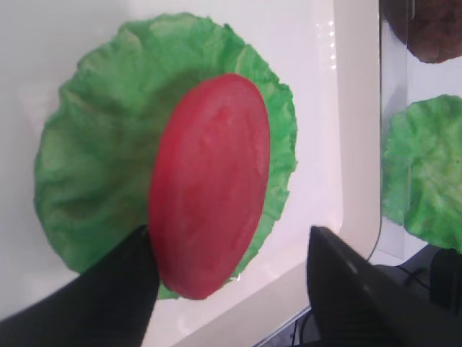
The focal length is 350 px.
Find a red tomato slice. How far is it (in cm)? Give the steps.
Location: (210, 189)
Endpoints: (187, 298), (229, 74)
Size in pixels = sqrt((229 - 187)**2 + (298 - 74)**2) = 228 px
Physical size ~ 7.7 cm
Distance from the camera = focal length * physical size / size in pixels = 350 * 7.7 / 228 = 11.8 cm
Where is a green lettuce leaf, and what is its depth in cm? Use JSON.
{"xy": [86, 167], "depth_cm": 12.7}
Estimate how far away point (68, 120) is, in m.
0.119
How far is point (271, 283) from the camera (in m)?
0.228
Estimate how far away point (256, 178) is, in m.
0.136
